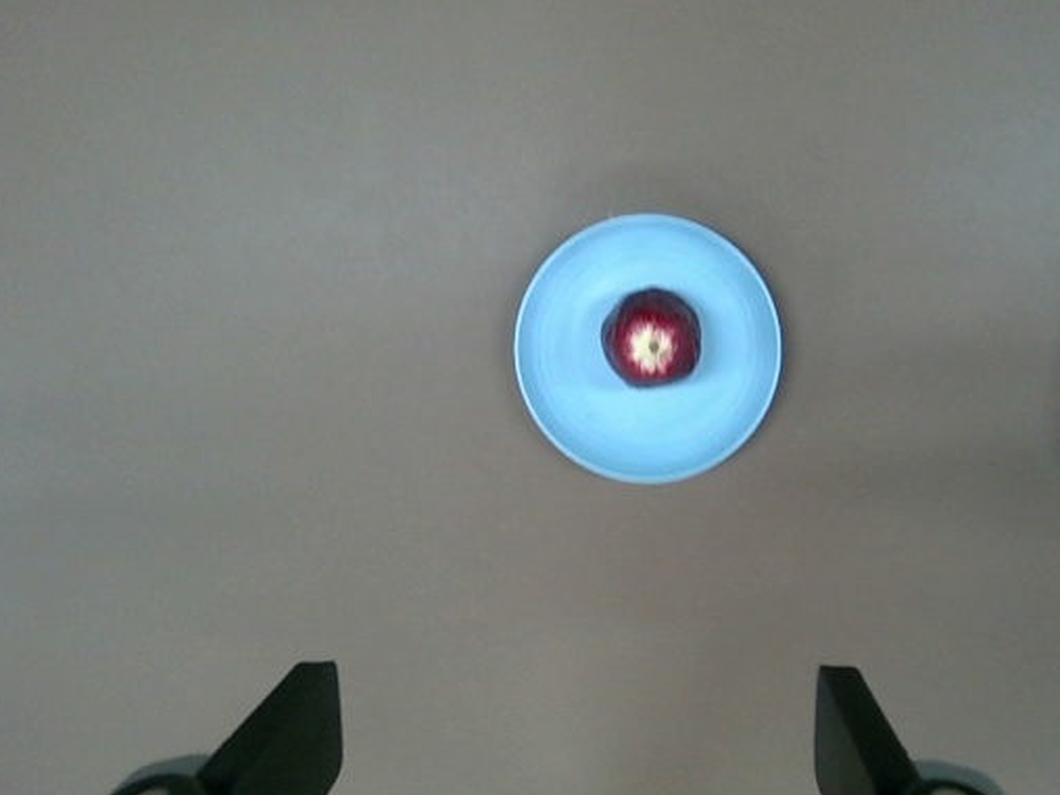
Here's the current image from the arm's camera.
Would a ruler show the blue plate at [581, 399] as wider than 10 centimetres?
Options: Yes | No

Yes

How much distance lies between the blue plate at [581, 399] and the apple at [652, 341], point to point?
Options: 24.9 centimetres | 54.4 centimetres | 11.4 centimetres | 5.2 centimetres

11.4 centimetres

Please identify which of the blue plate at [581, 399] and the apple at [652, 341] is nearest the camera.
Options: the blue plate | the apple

the apple

